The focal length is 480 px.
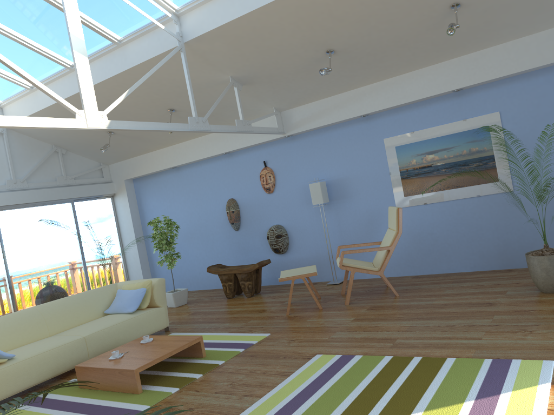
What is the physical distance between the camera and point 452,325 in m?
4.07

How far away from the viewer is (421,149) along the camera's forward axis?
6.08 m

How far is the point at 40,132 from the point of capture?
7.77m

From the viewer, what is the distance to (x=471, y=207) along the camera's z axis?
5.84 metres

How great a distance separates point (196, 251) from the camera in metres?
8.40

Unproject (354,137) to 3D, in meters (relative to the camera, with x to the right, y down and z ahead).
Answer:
(1.06, -0.96, 6.56)

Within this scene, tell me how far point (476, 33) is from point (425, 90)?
2.85 ft

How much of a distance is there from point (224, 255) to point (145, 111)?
8.75ft

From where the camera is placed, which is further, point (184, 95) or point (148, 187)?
point (148, 187)

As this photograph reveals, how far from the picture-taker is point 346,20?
4978 mm

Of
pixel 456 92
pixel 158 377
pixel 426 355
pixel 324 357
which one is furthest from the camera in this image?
pixel 456 92

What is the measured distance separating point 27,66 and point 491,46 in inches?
232

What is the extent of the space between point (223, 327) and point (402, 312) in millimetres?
2023

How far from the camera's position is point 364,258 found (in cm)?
669

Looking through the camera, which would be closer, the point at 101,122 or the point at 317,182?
the point at 101,122

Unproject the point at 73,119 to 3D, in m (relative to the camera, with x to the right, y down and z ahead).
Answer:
(-1.74, -0.75, 4.09)

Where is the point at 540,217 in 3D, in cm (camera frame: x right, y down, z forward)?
(300, 11, 545)

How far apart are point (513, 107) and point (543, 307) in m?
2.47

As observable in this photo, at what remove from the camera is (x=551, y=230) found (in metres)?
5.41

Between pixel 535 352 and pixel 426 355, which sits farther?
pixel 426 355

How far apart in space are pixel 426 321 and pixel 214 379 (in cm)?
192

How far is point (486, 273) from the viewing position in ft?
18.7

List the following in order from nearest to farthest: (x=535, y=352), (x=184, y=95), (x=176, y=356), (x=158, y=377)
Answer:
1. (x=535, y=352)
2. (x=158, y=377)
3. (x=176, y=356)
4. (x=184, y=95)
